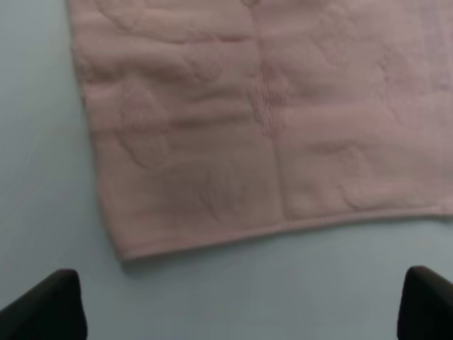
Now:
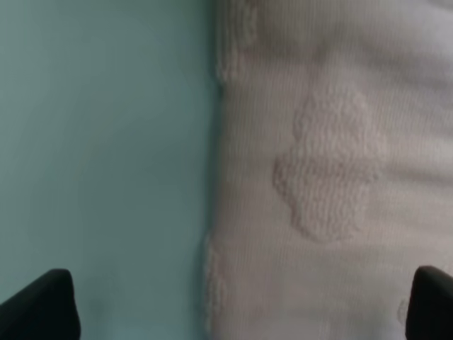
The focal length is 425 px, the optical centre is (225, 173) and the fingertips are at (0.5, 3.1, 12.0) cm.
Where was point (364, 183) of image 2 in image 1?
[162, 134]
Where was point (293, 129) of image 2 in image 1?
[119, 112]
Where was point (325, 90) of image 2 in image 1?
[130, 91]
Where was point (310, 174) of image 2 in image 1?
[134, 133]
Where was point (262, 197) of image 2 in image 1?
[114, 150]
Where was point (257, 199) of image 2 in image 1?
[112, 152]
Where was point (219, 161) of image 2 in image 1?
[90, 137]
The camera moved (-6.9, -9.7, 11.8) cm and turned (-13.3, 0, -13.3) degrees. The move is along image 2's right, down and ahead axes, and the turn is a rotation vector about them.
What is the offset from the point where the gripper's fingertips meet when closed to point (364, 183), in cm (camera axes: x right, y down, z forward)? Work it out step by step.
In image 1: (162, 134)
Lens distortion: small
With the camera's turn undone = (162, 134) rotated by (13.3, 0, 13.3) degrees = (182, 17)
Parallax in x = 182 - 364 = -182 px
Pixels from centre = 182 - 225 = -43 px
Depth = (focal length * move right - pixels from centre * move ahead) / parallax = (425 * (-6.9) - (-43) * 11.8) / (-182) = (-2932.5 - (-507.4)) / (-182) = -2425.1 / (-182) = 13.3 cm
Right of the camera = (x - centre x) * depth / focal length = (364 - 225) * 13.3 / 425 = 4.3 cm
Down from the camera = (y - centre y) * depth / focal length = (183 - 173) * 13.3 / 425 = 0.3 cm
From the fingertips = (right, down, depth) - fingertips = (4.3, 0.3, 13.3) - (0.5, 3.1, 12.0) = (3.8, -2.8, 1.3) cm
If I closed now, would that point be between the fingertips? no
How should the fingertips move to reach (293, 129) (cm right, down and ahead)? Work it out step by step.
In image 1: (119, 112)
Lens distortion: small
With the camera's turn undone = (119, 112) rotated by (13.3, 0, 13.3) degrees = (142, -18)
Parallax in x = 142 - 293 = -151 px
Pixels from centre = 142 - 225 = -83 px
Depth = (focal length * move right - pixels from centre * move ahead) / parallax = (425 * (-6.9) - (-83) * 11.8) / (-151) = (-2932.5 - (-979.4)) / (-151) = -1953.1 / (-151) = 12.9 cm
Right of the camera = (x - centre x) * depth / focal length = (293 - 225) * 12.9 / 425 = 2.1 cm
Down from the camera = (y - centre y) * depth / focal length = (129 - 173) * 12.9 / 425 = -1.3 cm
From the fingertips = (right, down, depth) - fingertips = (2.1, -1.3, 12.9) - (0.5, 3.1, 12.0) = (1.6, -4.4, 0.9) cm
If I closed now, would that point be between the fingertips? no
